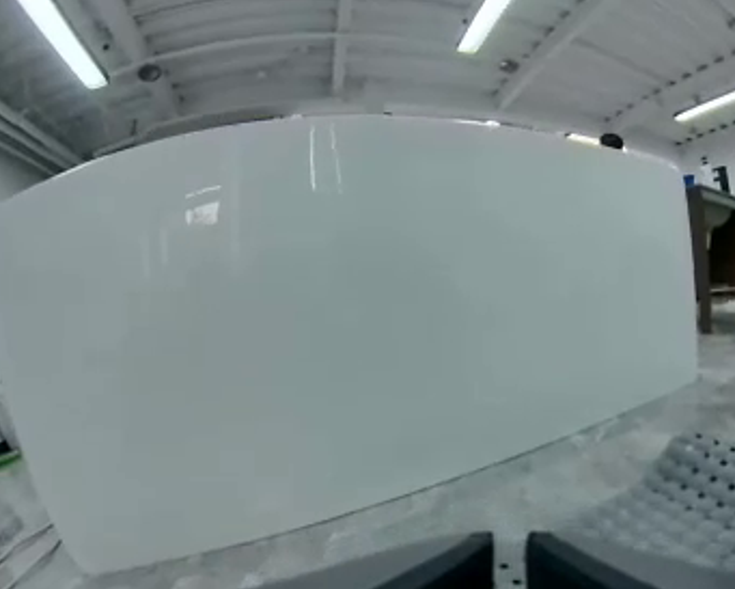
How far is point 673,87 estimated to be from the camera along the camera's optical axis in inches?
104.91

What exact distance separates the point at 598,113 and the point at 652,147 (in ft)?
3.365

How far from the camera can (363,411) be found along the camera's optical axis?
0.435 meters

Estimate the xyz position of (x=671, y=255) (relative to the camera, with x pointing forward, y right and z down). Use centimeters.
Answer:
(52.1, 64.5, -12.8)

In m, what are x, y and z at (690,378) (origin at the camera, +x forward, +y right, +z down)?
(0.502, 0.757, 0.172)

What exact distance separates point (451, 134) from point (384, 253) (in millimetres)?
212

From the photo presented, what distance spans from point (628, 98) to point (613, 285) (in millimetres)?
4718

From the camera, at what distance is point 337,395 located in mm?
435

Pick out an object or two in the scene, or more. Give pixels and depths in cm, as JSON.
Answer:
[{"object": "white curved tub wall", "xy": [345, 296], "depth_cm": 44.8}]

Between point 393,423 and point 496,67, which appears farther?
point 496,67

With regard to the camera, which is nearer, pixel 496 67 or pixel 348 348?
pixel 348 348

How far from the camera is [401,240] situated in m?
0.461

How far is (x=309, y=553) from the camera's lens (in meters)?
0.349

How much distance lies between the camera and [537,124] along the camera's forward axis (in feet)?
12.326

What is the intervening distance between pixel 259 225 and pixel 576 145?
1.759ft

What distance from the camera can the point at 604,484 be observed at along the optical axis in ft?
0.951

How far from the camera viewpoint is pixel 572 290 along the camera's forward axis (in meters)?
0.479
